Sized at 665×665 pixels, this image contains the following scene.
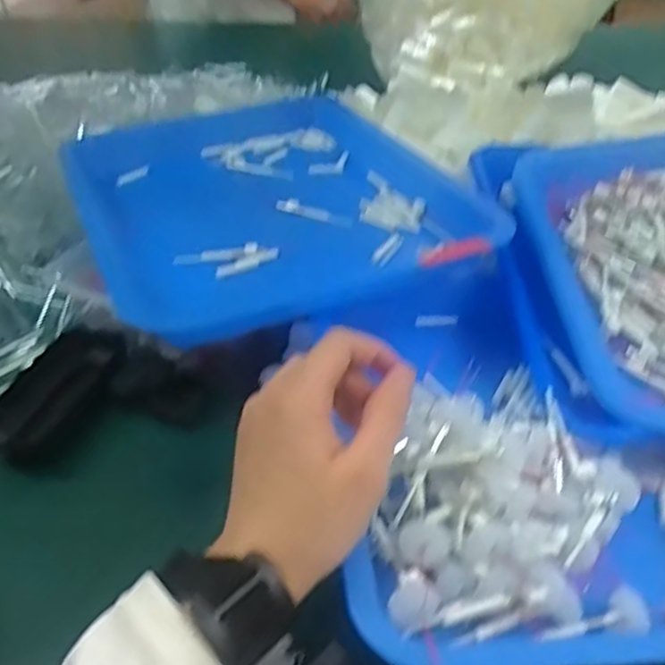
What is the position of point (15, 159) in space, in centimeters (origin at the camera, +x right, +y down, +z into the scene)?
(-31.3, -17.1, 68.7)

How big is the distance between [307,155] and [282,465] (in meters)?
0.41

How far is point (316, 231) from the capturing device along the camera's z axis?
1.694ft

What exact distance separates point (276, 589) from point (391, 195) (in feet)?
1.18

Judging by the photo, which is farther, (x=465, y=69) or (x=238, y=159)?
(x=465, y=69)

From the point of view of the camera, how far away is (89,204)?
1.772 feet

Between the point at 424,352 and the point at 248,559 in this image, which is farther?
the point at 424,352

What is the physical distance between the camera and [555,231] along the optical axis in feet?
1.59

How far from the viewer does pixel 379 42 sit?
86.5 centimetres

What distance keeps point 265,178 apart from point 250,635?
1.359ft

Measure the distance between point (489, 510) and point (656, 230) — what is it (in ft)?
0.82

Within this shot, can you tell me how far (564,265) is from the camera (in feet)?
1.50

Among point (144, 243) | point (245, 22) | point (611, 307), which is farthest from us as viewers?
point (245, 22)

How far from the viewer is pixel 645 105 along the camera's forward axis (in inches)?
26.17

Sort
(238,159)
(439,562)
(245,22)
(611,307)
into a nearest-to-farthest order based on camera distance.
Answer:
(439,562)
(611,307)
(238,159)
(245,22)

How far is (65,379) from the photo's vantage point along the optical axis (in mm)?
490

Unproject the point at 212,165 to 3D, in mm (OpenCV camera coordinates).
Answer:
(-106, -147, 612)

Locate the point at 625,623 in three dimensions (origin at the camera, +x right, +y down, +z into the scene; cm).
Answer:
(12.8, 12.7, 30.4)

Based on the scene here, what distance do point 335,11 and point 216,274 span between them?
984 millimetres

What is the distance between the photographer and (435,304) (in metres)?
0.49

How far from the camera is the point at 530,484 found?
0.34 meters

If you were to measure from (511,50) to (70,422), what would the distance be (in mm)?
639

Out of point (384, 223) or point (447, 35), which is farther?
point (447, 35)
